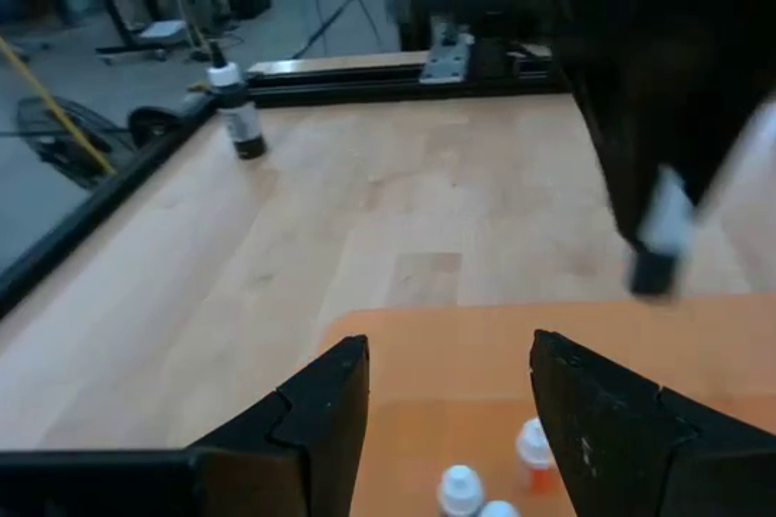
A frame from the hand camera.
**Distance of the white cap at (462,486) from the lens? No need to be exact.**
about 18 cm

**Gripper-to-white cap at (462,486) alignment offset, please. No need to be exact.**
right 1 cm; down 9 cm

